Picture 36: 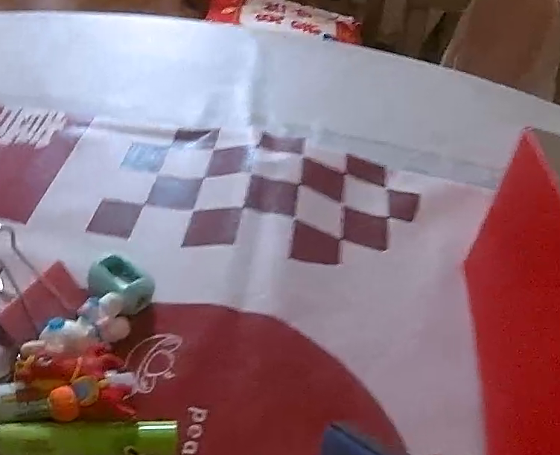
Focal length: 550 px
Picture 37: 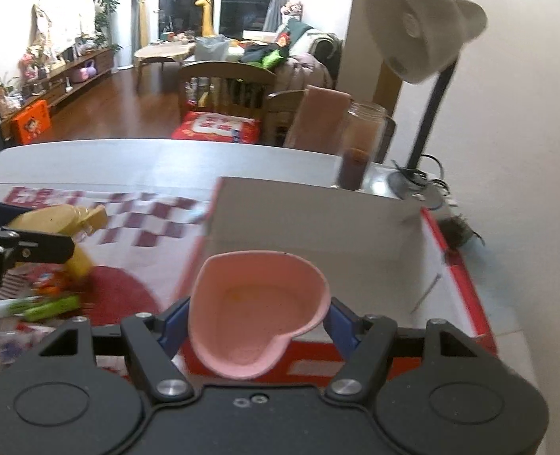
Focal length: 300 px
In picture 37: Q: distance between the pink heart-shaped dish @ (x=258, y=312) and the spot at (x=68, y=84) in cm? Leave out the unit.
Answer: 381.6
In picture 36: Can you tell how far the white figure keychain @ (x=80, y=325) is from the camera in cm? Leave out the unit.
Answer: 24.3
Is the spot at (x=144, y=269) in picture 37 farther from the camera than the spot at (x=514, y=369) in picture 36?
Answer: Yep.
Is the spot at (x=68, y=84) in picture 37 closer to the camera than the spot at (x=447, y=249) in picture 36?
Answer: Nope.
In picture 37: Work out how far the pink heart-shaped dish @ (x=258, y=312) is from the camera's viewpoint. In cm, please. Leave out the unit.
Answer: 13.7
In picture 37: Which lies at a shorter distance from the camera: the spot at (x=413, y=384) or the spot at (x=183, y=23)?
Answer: spot at (x=413, y=384)
